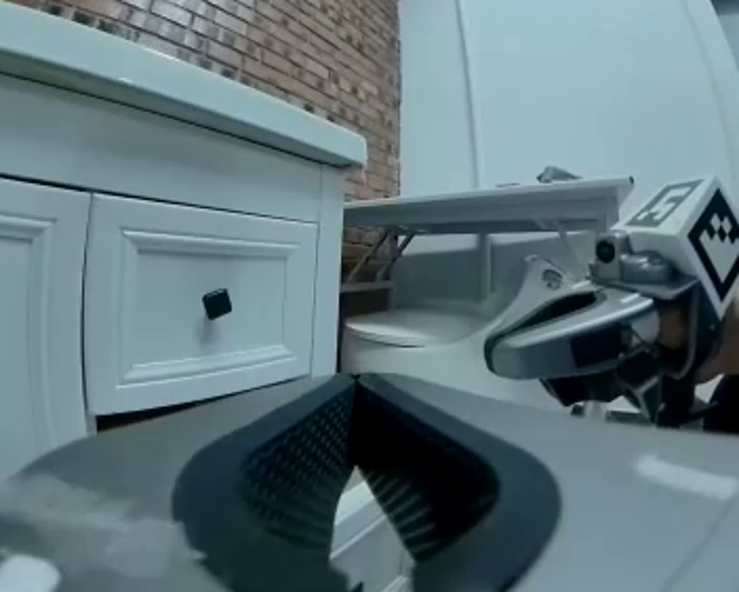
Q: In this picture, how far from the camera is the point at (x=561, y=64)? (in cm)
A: About 82.3 cm.
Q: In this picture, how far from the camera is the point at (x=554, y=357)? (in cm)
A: About 18.2 cm.
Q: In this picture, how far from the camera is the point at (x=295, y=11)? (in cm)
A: About 74.8 cm.
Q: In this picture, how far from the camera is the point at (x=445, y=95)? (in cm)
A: About 107.0 cm.
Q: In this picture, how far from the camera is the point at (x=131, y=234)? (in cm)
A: About 26.9 cm.
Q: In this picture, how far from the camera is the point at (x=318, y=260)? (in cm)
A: About 45.4 cm.
